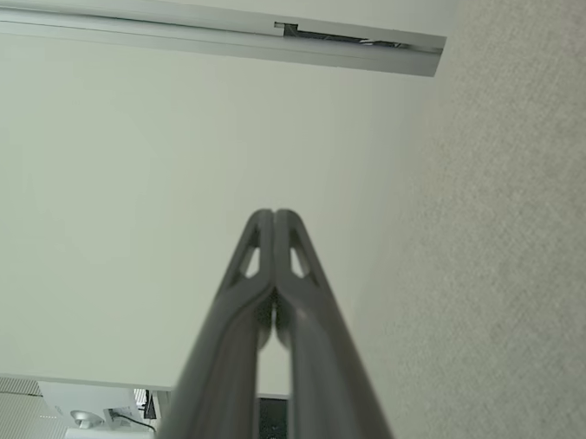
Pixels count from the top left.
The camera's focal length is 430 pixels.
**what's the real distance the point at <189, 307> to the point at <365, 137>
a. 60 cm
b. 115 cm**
a

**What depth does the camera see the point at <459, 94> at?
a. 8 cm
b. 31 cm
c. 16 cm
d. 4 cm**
b

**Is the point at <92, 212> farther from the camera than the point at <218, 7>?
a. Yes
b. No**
a

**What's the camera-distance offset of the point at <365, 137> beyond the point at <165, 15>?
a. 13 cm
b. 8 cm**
a

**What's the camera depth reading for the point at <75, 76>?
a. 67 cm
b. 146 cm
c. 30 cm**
a

